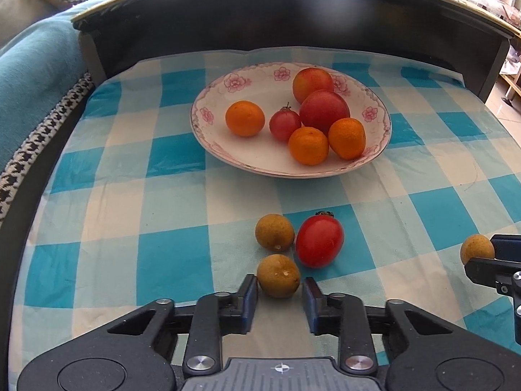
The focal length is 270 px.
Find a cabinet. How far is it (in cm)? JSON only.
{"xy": [282, 25], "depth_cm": 26.4}
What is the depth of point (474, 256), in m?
0.144
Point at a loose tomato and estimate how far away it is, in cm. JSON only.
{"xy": [319, 241], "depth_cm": 16.8}
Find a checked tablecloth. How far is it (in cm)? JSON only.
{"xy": [146, 201], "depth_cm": 20.5}
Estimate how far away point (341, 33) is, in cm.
28.1
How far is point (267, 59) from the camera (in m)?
0.295
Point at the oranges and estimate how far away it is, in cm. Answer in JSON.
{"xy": [245, 118], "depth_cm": 22.1}
